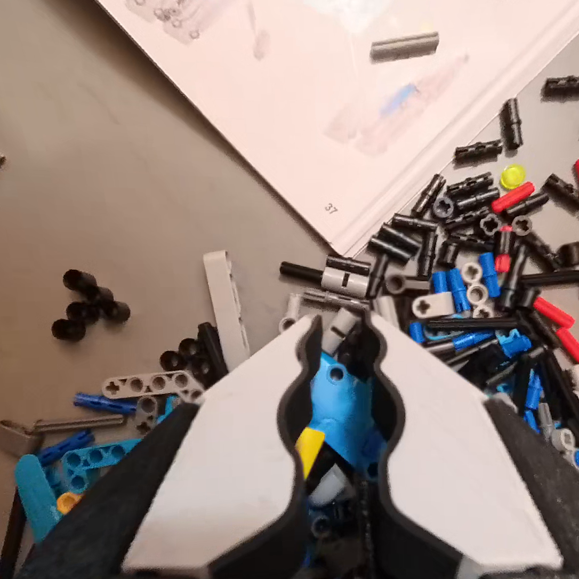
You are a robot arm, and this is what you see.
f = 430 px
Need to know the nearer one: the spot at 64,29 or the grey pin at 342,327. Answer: the grey pin at 342,327
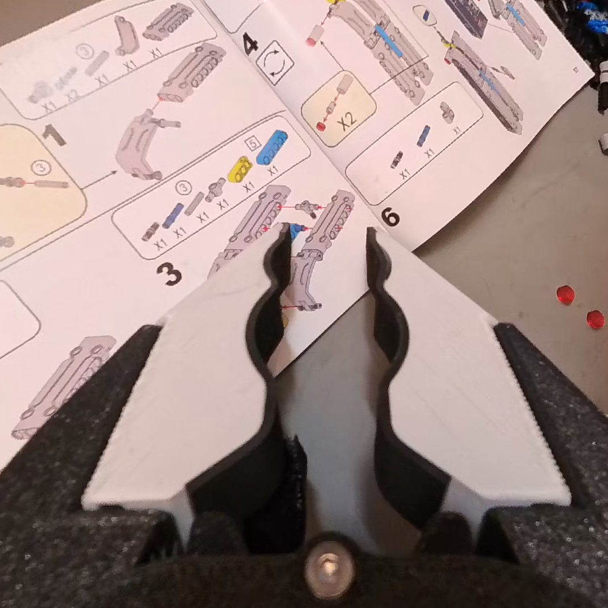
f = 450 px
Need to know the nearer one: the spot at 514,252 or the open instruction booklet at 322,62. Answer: the open instruction booklet at 322,62
